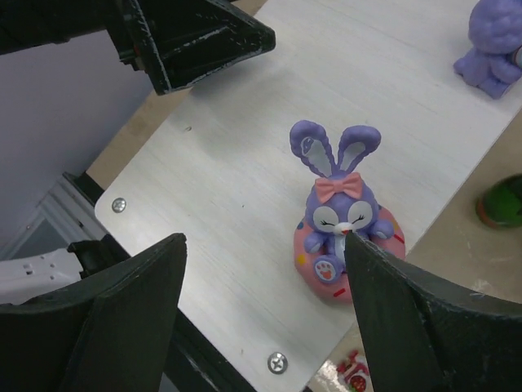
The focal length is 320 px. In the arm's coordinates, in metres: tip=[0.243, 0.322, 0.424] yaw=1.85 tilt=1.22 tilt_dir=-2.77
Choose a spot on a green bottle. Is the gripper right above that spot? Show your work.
Green bottle: at (499, 207)
Where the gripper would land: (287, 258)
Gap right in the image ~ 0.240 m
Gap up in the image ~ 0.099 m
Image right, in the arm's axes = (cos(yaw), sin(yaw)) = (cos(1.85), sin(1.85)) = (-0.276, 0.961)
Image up, in the arm's axes = (-sin(yaw), cos(yaw)) = (-0.961, -0.276)
Move = gap right * image right + gap up * image up = 0.240 * (-0.276, 0.961) + 0.099 * (-0.961, -0.276) = (-0.161, 0.203) m
New position = tip + move = (0.243, 0.322) + (-0.161, 0.203) = (0.082, 0.525) m
Distance to move = sqrt((-0.161)**2 + 0.203**2) = 0.259 m
Lined up (within 0.02 m)? 0.259 >= 0.02, so no
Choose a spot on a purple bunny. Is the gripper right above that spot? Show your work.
Purple bunny: at (341, 204)
Where the gripper would land: (287, 258)
Gap right in the image ~ 0.036 m
Gap up in the image ~ 0.018 m
Image right, in the arm's axes = (cos(yaw), sin(yaw)) = (cos(1.85), sin(1.85)) = (-0.276, 0.961)
Image up, in the arm's axes = (-sin(yaw), cos(yaw)) = (-0.961, -0.276)
Move = gap right * image right + gap up * image up = 0.036 * (-0.276, 0.961) + 0.018 * (-0.961, -0.276) = (-0.027, 0.030) m
New position = tip + move = (0.243, 0.322) + (-0.027, 0.030) = (0.216, 0.352) m
Distance to move = sqrt((-0.027)**2 + 0.030**2) = 0.040 m
Lined up (within 0.02 m)? 0.040 >= 0.02, so no
